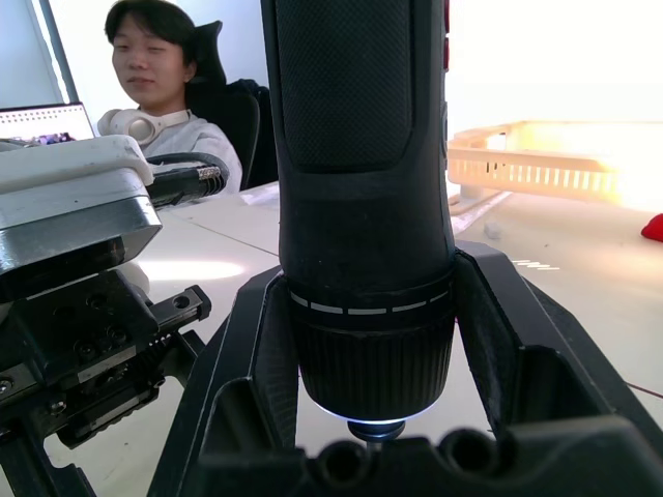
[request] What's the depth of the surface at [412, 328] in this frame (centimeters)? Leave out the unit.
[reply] 7.9
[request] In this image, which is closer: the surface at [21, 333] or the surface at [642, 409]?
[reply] surface at [642, 409]
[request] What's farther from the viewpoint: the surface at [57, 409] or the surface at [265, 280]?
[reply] surface at [57, 409]
